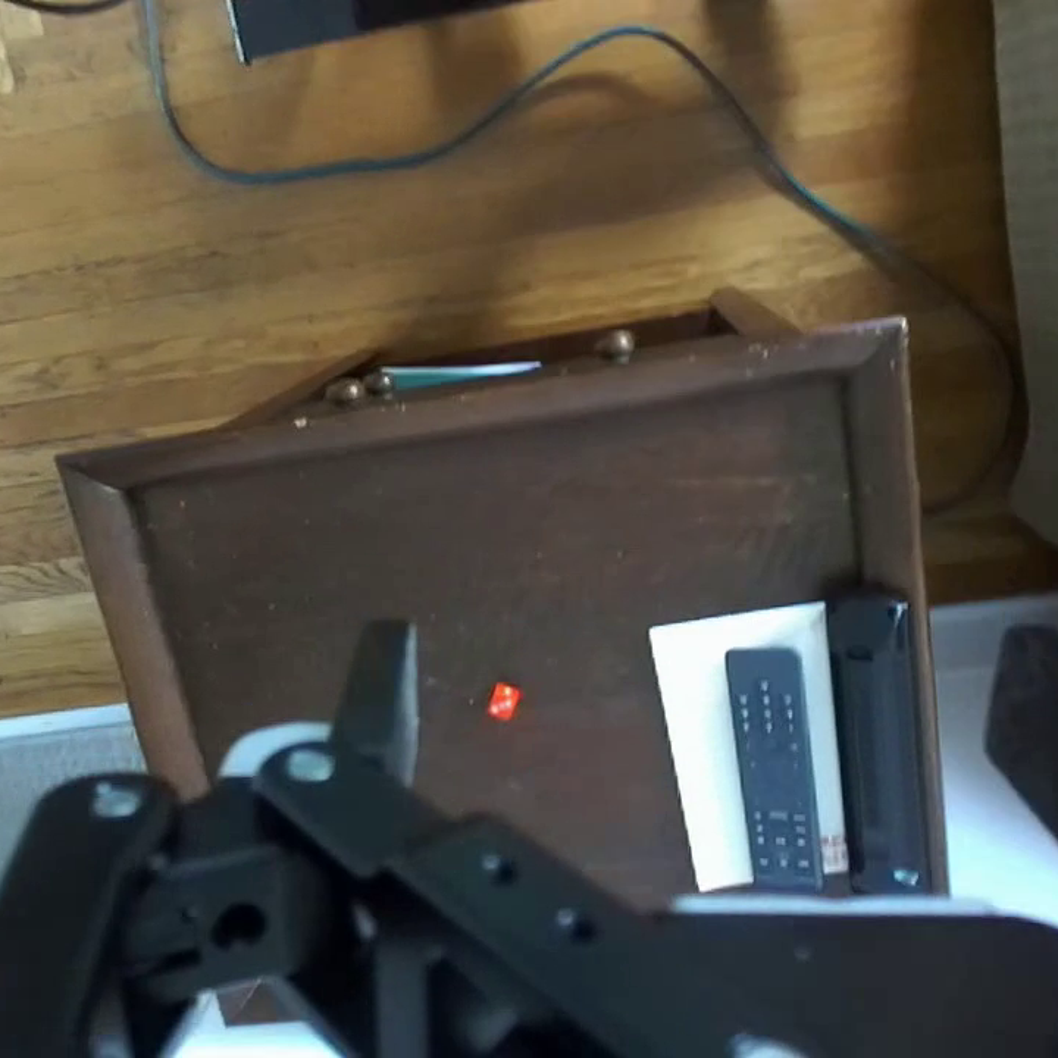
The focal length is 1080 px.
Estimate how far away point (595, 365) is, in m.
0.638
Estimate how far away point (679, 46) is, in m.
1.194
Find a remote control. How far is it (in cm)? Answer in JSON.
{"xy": [764, 670], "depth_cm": 64.6}
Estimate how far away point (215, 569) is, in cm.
70.1
